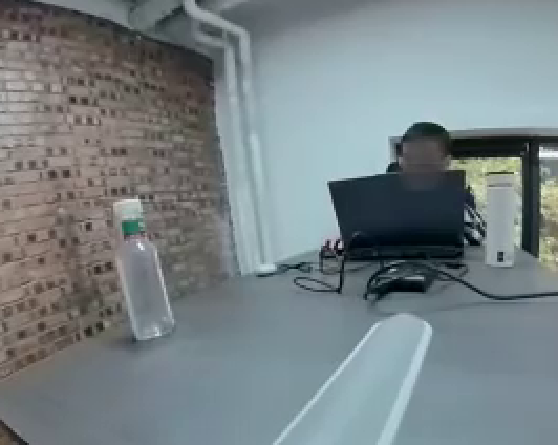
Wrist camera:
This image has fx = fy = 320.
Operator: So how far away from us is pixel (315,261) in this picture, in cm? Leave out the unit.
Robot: 95.7
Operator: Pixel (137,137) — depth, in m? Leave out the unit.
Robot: 2.053
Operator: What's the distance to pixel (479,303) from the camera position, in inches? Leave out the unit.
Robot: 14.9
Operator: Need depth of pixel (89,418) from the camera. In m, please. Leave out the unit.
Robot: 0.231
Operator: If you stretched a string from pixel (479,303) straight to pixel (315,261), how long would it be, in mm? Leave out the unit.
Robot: 604
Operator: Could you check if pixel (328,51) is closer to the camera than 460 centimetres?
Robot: Yes
